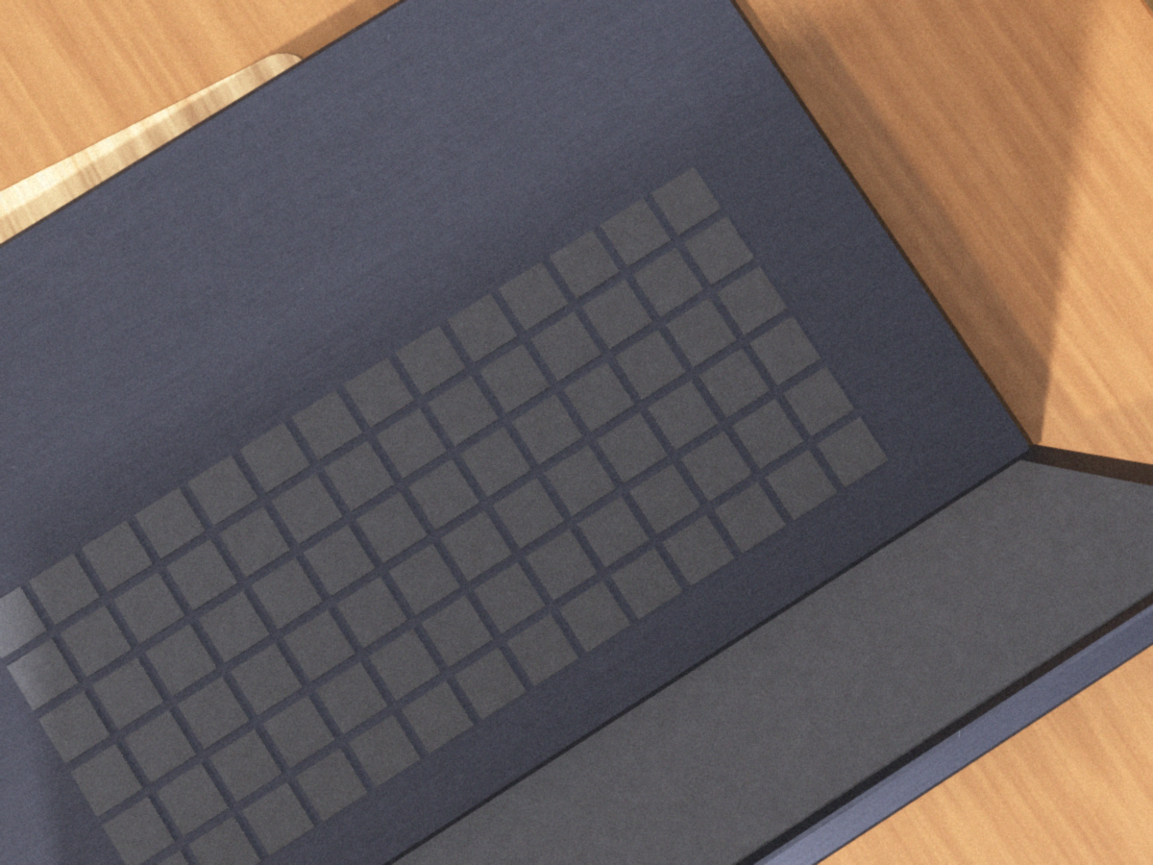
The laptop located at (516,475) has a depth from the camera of 30.9 inches.
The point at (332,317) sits 31.2 inches from the camera.
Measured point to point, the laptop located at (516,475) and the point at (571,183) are 3.7 inches apart.
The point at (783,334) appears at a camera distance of 31.1 inches.
